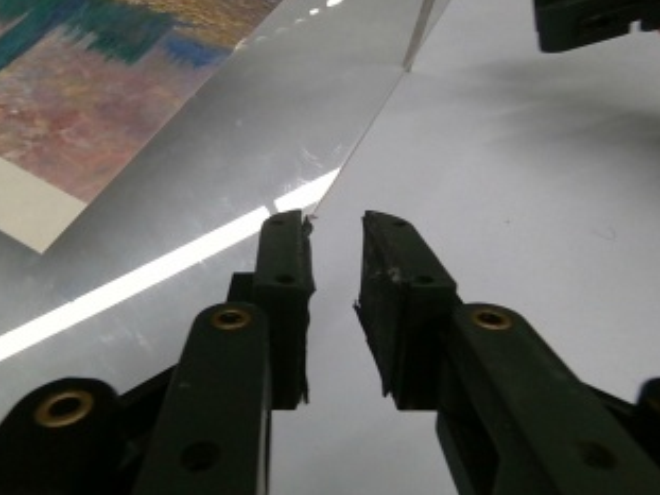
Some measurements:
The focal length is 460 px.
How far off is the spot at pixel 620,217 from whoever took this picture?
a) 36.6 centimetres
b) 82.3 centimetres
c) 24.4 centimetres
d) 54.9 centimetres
c) 24.4 centimetres
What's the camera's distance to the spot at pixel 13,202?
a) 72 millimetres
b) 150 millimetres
b) 150 millimetres
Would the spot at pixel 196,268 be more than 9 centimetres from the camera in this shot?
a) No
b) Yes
b) Yes
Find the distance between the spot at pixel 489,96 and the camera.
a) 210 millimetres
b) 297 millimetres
b) 297 millimetres
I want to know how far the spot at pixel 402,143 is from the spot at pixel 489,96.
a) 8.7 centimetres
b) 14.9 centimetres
a) 8.7 centimetres
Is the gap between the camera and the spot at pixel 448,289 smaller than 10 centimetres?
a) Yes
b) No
a) Yes
